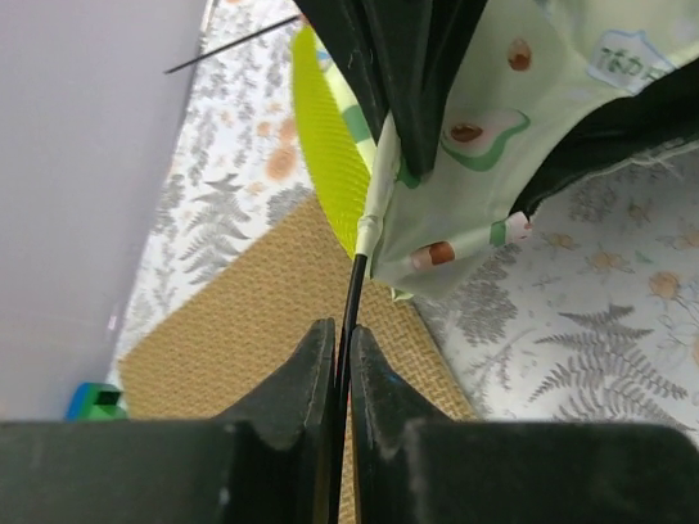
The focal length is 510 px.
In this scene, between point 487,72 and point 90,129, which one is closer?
point 487,72

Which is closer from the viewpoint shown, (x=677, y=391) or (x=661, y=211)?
(x=677, y=391)

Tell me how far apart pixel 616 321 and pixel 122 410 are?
1.654ft

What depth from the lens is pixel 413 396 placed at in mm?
91

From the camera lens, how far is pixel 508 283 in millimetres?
400

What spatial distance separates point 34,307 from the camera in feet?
1.75

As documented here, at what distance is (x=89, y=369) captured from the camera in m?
0.59

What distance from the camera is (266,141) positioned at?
0.57 meters

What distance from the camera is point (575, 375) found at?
359mm

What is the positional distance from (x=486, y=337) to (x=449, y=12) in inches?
11.40

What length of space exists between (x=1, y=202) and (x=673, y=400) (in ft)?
2.00

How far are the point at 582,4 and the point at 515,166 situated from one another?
0.09m

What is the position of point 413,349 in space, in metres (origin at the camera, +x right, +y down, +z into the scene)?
(0.051, 0.071, 0.406)

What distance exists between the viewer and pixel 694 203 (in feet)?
1.16

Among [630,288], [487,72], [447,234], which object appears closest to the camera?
[447,234]

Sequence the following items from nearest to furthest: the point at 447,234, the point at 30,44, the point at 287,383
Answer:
the point at 287,383, the point at 447,234, the point at 30,44

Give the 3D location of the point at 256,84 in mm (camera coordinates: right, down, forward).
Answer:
(-111, -212, 603)

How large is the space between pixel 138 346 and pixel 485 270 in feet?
1.31

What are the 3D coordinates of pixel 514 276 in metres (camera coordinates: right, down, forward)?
(0.130, 0.012, 0.398)

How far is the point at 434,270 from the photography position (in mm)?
175

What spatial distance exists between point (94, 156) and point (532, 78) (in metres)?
0.53

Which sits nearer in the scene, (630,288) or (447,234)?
(447,234)

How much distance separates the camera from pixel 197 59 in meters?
0.67
